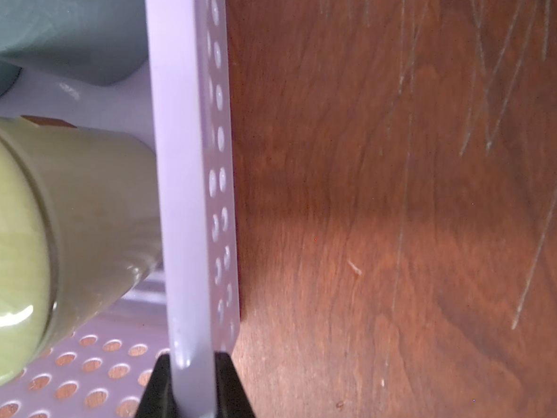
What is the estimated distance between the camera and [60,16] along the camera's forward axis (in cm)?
8.7

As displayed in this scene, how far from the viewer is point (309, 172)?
0.14 m

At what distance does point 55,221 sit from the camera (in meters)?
0.08

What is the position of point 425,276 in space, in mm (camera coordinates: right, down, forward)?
(53, 23, 141)

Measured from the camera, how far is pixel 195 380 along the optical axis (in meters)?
0.07

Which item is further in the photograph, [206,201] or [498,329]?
[498,329]

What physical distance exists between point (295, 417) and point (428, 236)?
0.10m

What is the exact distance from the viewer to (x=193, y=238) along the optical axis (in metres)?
0.07

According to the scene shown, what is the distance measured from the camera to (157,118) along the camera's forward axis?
60 millimetres

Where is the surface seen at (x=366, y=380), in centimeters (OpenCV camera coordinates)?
(3.4, 6.7, 15.1)

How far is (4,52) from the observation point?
0.09 metres

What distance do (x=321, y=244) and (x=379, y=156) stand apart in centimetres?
3.9

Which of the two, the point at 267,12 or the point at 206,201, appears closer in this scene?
the point at 206,201

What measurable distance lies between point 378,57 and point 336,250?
0.235 ft

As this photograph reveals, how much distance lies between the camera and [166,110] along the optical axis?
6.0 centimetres

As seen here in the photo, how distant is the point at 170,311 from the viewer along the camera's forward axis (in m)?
0.07

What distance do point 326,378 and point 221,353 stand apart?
0.09 metres

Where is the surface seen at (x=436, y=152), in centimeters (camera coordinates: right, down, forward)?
(5.5, -2.0, 13.4)

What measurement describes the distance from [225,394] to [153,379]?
0.070ft

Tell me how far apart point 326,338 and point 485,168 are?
84 mm
